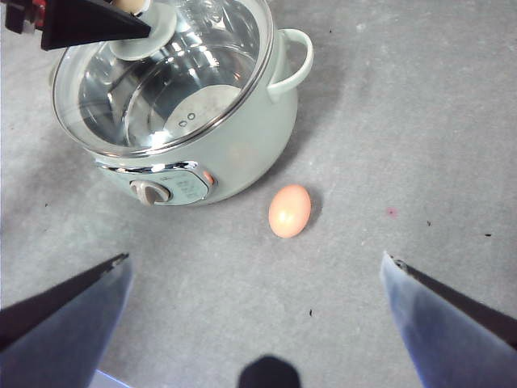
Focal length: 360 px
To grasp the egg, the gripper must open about 45 mm.
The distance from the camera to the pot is 361 mm.
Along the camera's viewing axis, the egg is 370 mm out.
